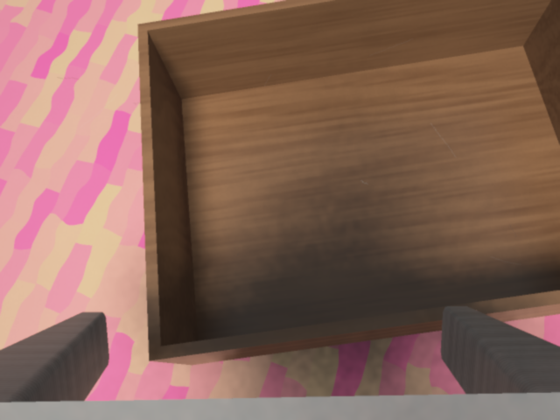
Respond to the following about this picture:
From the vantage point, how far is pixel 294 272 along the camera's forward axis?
18.1 cm

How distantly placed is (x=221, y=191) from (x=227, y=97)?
0.044m

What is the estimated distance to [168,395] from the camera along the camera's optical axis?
0.173m

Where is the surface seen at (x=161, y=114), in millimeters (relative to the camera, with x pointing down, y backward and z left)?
(-34, -171, 43)

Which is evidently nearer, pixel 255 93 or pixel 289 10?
pixel 289 10

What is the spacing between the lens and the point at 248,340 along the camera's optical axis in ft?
0.428

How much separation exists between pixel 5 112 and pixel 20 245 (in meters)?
0.066

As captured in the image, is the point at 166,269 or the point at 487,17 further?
the point at 487,17

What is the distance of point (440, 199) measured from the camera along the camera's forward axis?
18.6 centimetres

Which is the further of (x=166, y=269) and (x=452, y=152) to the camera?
(x=452, y=152)

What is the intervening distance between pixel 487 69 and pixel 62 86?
191 millimetres

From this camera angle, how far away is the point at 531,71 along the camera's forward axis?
0.661 feet

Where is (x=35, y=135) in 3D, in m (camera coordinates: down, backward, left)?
(-0.034, -0.214, 0.110)

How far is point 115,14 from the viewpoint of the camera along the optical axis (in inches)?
9.18

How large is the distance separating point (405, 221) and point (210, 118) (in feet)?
0.304

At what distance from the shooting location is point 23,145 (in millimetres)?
212

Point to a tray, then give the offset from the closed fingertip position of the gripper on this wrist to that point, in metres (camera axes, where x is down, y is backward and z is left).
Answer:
(346, 171), offset (-0.046, -0.076, -0.028)

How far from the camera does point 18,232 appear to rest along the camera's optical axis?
0.652ft
